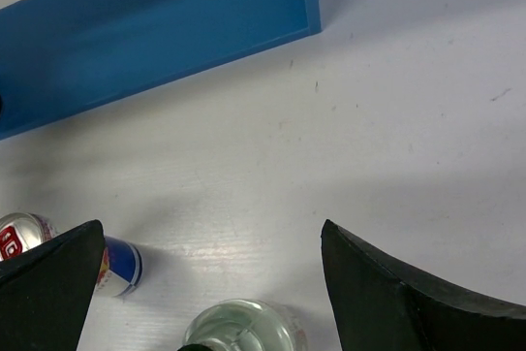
(1) How far left or right of the fingertips is the bottle at 264,337 in millimeters? Roughly is fine.
Solution: 26 right
